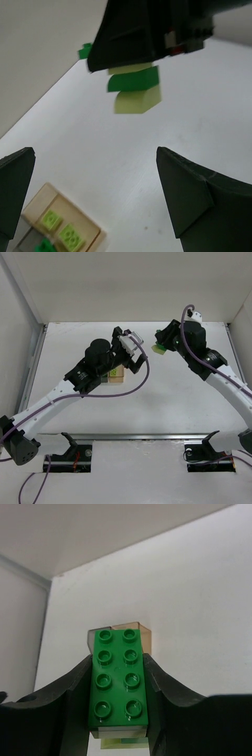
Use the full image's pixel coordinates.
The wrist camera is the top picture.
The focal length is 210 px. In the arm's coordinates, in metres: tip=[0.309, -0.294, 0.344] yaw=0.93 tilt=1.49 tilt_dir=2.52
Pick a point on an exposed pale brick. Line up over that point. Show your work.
Exposed pale brick: at (138, 99)
Where the gripper would land: (141, 225)
Gap right in the image ≈ 0.036 m
Gap up in the image ≈ 0.063 m
Image right, in the arm's axes = (cos(yaw), sin(yaw)) = (cos(0.93), sin(0.93)) = (0.598, 0.802)
Image up, in the arm's axes = (-sin(yaw), cos(yaw)) = (-0.802, 0.598)
Move = gap right × image right + gap up × image up = 0.036 × (0.598, 0.802) + 0.063 × (-0.802, 0.598) = (-0.029, 0.067) m
Target = tip + move = (0.309, -0.294) + (-0.029, 0.067) = (0.280, -0.227) m
Length of the move = √((-0.029)² + 0.067²) = 0.073 m
Lined up before the move (within 0.02 m)? 0.073 ≥ 0.02, so no
